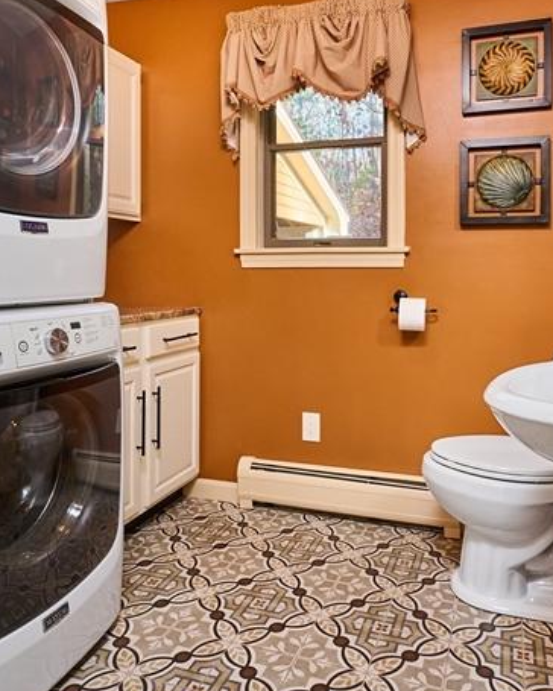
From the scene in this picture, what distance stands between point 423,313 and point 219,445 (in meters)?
1.13

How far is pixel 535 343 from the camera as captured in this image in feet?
6.95

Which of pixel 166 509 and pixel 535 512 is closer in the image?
pixel 535 512

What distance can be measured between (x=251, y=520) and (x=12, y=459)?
131 cm

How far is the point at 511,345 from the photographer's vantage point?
2153 millimetres

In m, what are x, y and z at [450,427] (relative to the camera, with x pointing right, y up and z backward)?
(0.72, -0.34, -2.27)

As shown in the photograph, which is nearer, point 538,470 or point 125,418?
point 538,470

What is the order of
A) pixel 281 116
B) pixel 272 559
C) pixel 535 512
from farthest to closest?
pixel 281 116 > pixel 272 559 > pixel 535 512

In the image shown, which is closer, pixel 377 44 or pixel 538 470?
pixel 538 470

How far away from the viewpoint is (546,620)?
64.8 inches

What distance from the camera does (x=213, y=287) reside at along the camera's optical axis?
2627 mm

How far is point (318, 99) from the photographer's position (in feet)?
8.00

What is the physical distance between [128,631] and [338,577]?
68 centimetres

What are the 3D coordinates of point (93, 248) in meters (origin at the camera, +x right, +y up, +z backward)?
(-0.48, 0.26, -1.54)

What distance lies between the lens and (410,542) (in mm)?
2183

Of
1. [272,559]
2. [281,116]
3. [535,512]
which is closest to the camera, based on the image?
[535,512]

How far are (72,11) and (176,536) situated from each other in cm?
182

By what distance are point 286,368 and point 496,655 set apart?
4.49 feet

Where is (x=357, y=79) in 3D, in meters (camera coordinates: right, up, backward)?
(0.33, 1.07, -2.17)

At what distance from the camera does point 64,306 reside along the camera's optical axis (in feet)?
4.96

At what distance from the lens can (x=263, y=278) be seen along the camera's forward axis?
2.53m

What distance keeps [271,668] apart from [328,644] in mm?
180

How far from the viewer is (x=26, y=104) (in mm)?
1348
